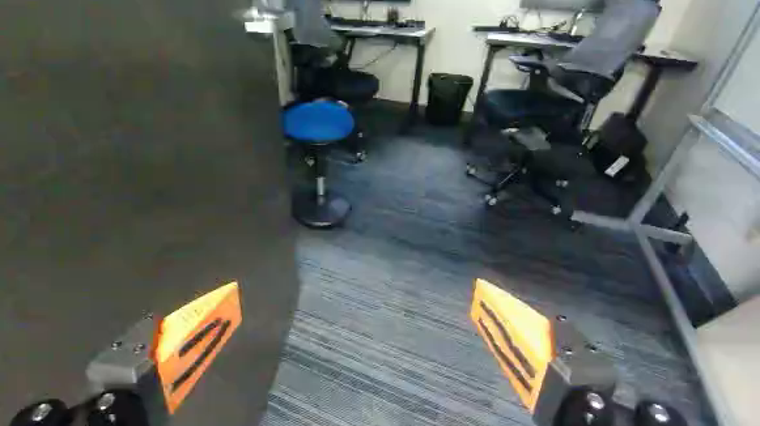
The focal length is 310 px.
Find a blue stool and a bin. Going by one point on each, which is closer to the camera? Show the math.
Blue stool: at (317, 126), depth ~ 132.7 cm
Bin: at (448, 88), depth ~ 255.8 cm
Depths: 132.7 < 255.8
Closer to the camera: blue stool
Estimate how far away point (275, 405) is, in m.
0.947
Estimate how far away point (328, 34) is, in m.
2.026
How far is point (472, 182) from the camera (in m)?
2.006
